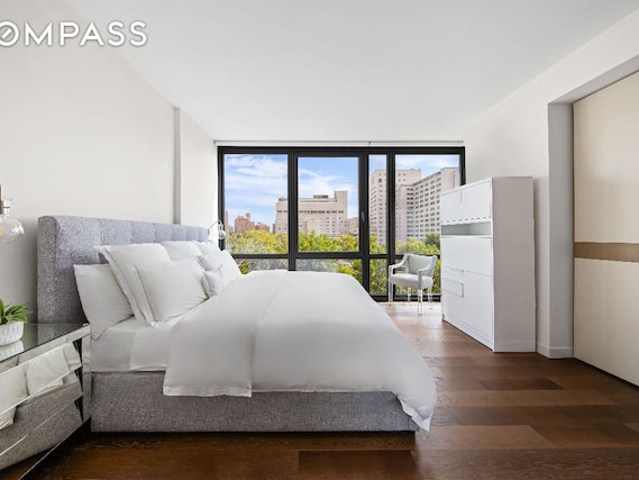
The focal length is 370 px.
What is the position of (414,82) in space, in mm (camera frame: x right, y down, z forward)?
(902, -1494, 3516)

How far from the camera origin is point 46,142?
210 cm

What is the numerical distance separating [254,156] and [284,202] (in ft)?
2.91

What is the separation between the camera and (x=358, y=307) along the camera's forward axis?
2.34m

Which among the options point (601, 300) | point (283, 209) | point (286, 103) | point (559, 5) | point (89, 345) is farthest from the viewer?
point (283, 209)

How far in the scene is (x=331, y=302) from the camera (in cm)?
241

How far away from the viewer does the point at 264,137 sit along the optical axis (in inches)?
209

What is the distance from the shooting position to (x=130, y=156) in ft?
10.1

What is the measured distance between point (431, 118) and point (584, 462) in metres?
3.80

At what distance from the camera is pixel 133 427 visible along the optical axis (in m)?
1.96

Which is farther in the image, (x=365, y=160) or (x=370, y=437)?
(x=365, y=160)

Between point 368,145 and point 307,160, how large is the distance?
1.00 meters

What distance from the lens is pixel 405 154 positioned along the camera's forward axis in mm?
5939

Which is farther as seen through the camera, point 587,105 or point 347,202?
point 347,202

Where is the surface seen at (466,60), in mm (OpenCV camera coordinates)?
(1221, -1497, 3102)

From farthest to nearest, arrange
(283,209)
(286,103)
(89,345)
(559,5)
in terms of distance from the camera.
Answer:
(283,209)
(286,103)
(559,5)
(89,345)

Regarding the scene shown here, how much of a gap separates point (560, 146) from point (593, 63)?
0.73 meters

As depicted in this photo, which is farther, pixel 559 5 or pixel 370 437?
pixel 559 5

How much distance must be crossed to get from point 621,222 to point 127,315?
358cm

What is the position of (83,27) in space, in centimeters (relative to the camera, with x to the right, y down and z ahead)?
(-157, -141, 236)

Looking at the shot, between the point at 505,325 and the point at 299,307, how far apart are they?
234 cm

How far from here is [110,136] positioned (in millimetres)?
2746

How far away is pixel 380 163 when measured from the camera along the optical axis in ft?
19.5
